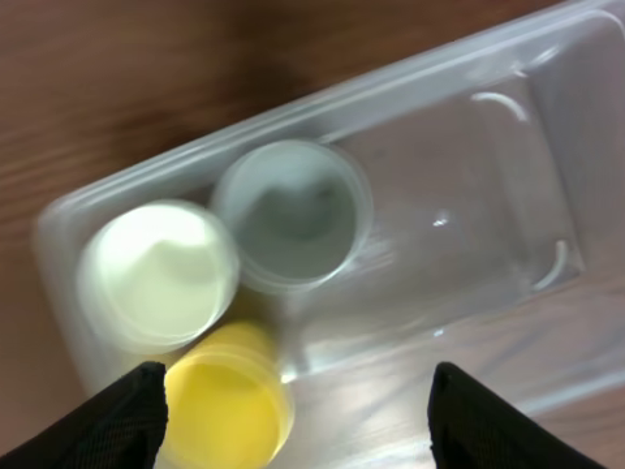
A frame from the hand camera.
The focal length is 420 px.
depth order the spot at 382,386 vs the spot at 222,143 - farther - the spot at 382,386
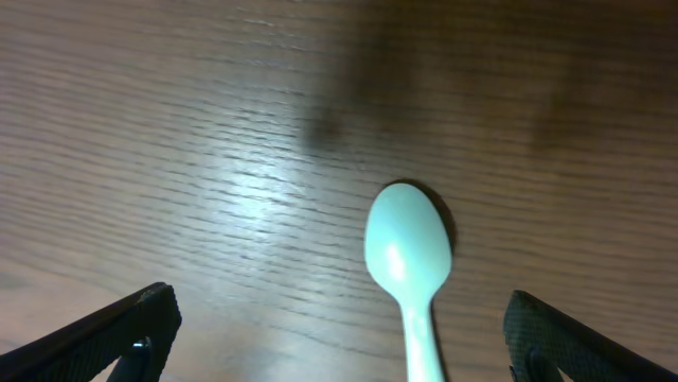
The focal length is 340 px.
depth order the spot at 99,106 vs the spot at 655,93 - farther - the spot at 99,106
